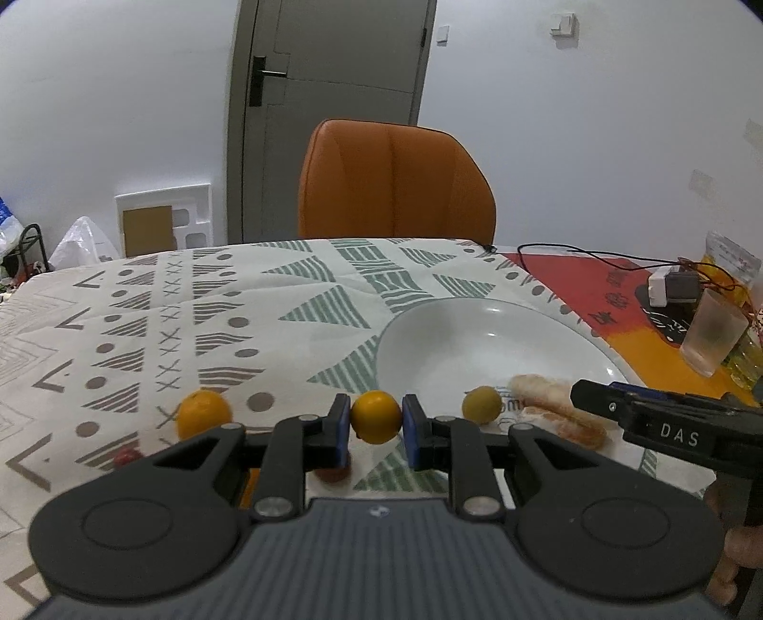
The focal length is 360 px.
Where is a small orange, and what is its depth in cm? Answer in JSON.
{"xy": [376, 416], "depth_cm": 13.0}
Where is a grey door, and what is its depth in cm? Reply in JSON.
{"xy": [329, 110], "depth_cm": 138.9}
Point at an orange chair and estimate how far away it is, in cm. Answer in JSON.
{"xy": [396, 186], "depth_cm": 74.5}
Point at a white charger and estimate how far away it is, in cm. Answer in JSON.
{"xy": [665, 289], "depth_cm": 46.0}
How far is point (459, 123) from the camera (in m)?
1.285
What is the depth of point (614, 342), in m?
0.367
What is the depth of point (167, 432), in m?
0.183
